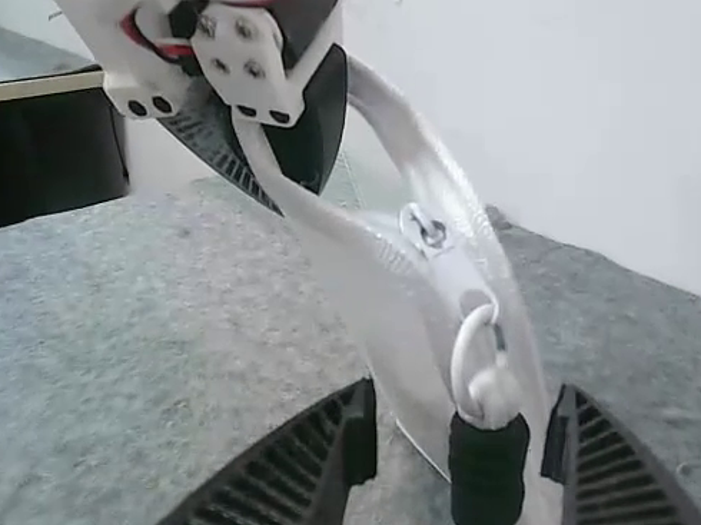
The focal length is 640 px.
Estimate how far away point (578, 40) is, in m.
0.498
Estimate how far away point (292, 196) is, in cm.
18.1
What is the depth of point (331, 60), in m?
0.182
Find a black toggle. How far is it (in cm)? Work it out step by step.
Position in the image: (491, 475)
Edges: (450, 480), (523, 482)
Size in the image = sqrt((523 - 450)^2 + (482 - 480)^2) = 73 px
True size ≈ 1.7 cm
Depth = focal length * true size / size in the image = 640 * 1.7 / 73 = 14.9 cm
